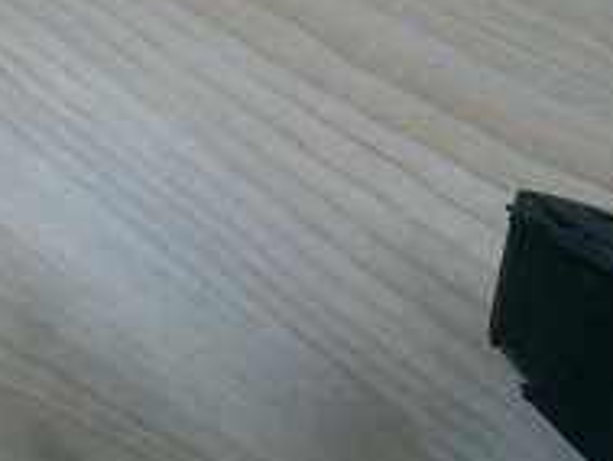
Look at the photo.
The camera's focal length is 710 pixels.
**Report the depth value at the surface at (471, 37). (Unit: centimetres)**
That's 17.8cm.

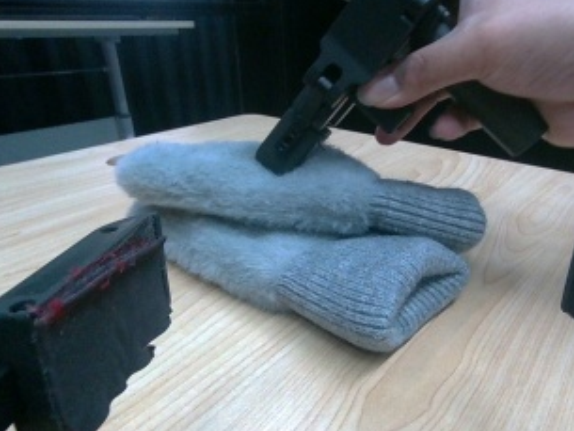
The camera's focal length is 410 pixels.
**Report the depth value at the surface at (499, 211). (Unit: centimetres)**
That's 30.6cm.

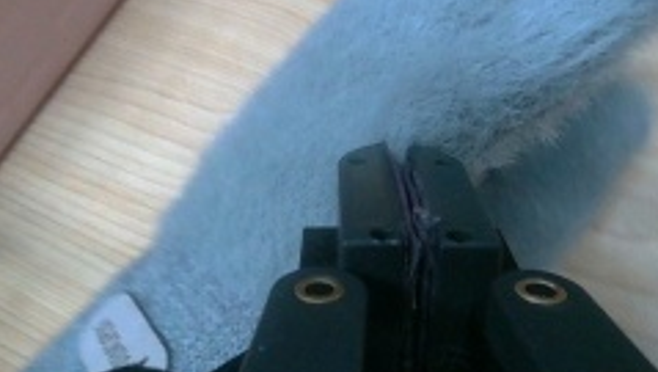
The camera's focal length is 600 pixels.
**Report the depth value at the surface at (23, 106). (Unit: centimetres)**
That's 27.5cm.

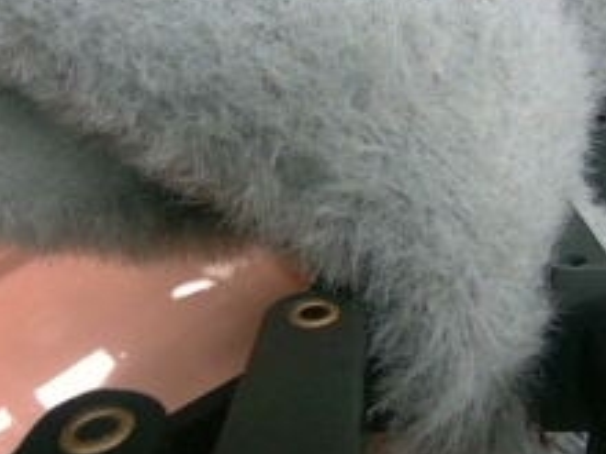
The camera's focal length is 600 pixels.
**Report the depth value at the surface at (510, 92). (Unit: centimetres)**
That's 7.6cm.

